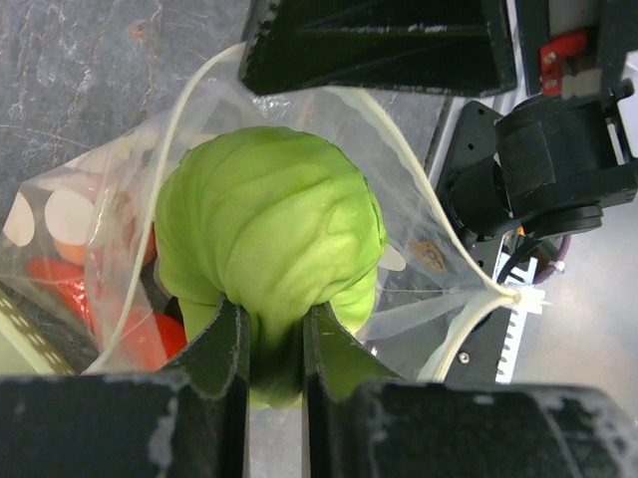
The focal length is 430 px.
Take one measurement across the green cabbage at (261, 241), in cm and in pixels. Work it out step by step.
True span ≈ 7.3 cm
Edge pixels: (180, 162), (353, 332)
Span in pixels = √((353 - 180)² + (332 - 162)²) = 243 px
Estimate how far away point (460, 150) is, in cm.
39.0
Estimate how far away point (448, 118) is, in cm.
40.1
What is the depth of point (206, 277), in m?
0.13
